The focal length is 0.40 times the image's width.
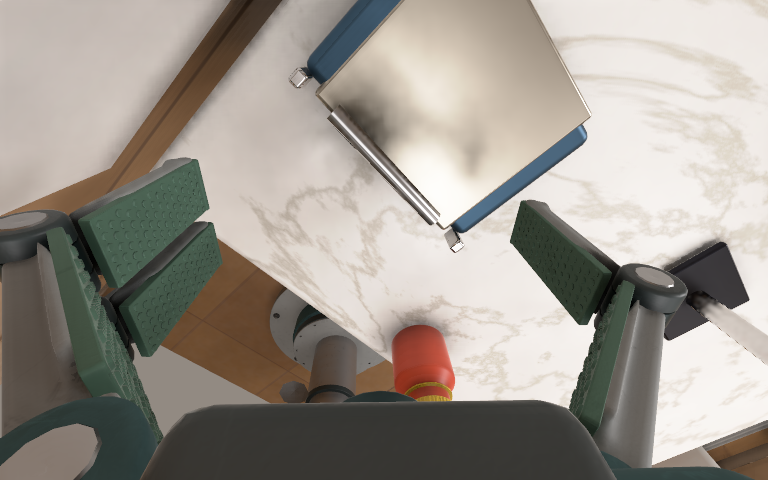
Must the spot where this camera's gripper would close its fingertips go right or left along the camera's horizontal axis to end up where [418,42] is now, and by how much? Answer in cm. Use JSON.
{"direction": "right", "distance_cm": 2.8}

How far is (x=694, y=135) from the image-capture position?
0.880ft

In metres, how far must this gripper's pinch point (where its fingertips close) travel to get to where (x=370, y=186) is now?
0.107

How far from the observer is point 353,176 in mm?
272

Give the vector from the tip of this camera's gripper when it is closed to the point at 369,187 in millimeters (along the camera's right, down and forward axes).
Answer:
(-4, -34, 102)

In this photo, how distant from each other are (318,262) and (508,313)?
0.216 m

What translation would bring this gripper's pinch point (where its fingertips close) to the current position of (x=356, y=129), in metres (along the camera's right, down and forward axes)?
(-0.008, -0.056, 0.021)

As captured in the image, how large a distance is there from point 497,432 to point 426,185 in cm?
20.8

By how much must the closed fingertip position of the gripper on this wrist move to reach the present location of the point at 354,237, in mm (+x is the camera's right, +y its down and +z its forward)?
(-19, 9, 126)

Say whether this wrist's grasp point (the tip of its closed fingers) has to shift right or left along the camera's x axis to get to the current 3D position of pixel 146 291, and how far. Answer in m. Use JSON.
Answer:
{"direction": "left", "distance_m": 0.081}

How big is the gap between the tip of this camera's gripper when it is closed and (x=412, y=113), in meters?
0.076

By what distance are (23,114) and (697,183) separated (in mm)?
462

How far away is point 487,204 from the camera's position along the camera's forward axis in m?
0.233

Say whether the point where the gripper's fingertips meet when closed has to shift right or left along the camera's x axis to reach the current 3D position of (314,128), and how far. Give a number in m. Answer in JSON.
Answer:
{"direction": "left", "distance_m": 0.045}

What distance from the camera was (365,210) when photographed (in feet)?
0.944

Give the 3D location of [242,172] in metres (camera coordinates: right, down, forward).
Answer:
(-0.117, -0.056, 0.266)

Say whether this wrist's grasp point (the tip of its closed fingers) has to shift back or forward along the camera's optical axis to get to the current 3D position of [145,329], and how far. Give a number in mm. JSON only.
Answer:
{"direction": "back", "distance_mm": 53}

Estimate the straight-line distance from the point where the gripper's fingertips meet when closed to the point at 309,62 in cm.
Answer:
9.7

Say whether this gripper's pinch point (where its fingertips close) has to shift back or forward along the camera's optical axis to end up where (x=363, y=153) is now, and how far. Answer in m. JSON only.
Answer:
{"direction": "forward", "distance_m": 0.028}

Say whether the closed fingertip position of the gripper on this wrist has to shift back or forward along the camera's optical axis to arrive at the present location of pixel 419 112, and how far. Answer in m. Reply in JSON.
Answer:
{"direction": "forward", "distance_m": 0.024}
